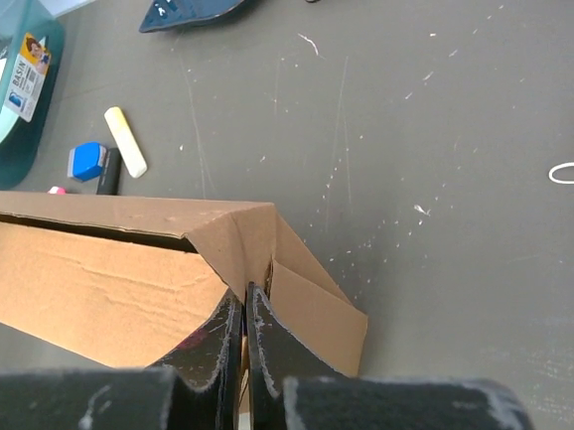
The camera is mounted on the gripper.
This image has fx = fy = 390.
**Question:** Cutting the print down the middle and keeping only the right piece, would you still have most of the blue eraser?
**Answer:** No

**Question:** After a pan to centre the box at (111, 278) that goes twice as far as needed, on which side of centre does the box at (111, 278) end up, left or right?
**Answer:** Right

